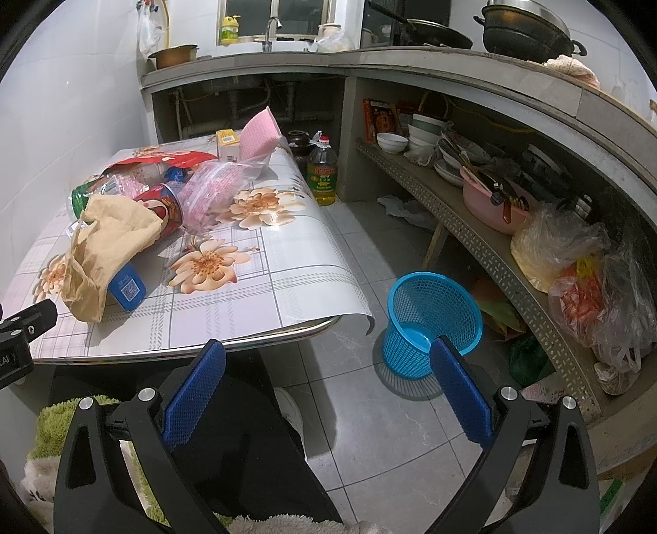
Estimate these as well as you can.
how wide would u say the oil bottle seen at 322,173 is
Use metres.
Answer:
0.149 m
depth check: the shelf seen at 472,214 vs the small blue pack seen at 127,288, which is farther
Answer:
the shelf
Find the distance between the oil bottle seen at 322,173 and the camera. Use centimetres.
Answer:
113.8 cm
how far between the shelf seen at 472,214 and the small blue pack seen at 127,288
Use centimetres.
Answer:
73.6 cm
